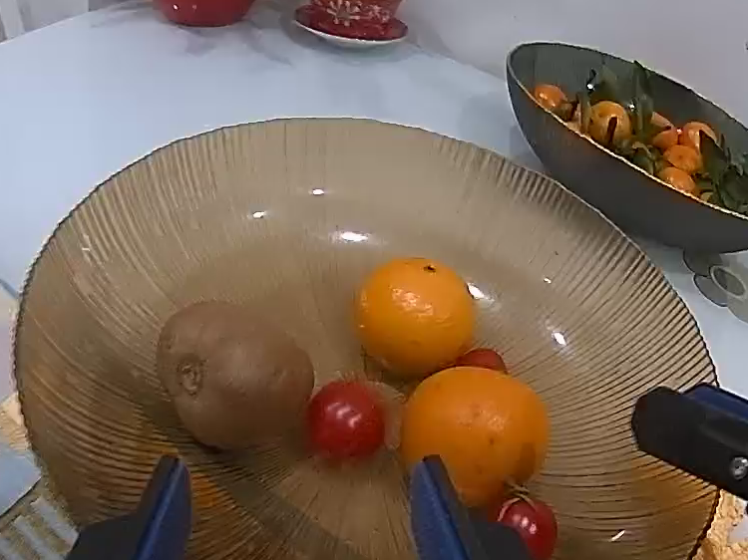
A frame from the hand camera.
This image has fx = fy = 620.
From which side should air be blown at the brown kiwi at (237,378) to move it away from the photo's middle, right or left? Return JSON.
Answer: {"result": "right"}
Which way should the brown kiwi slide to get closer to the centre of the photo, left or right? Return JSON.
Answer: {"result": "right"}
